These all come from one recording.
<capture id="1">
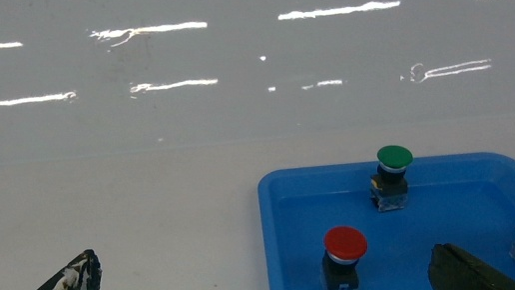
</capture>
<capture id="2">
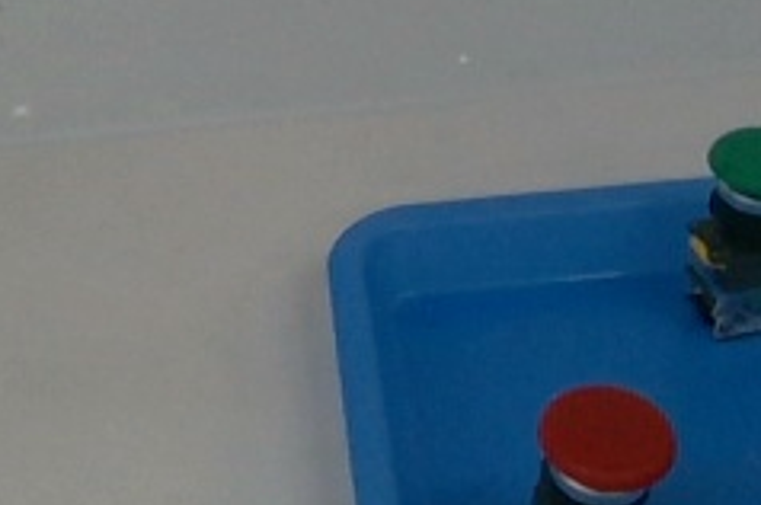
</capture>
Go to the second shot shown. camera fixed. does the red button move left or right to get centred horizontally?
left
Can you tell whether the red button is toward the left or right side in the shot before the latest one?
right
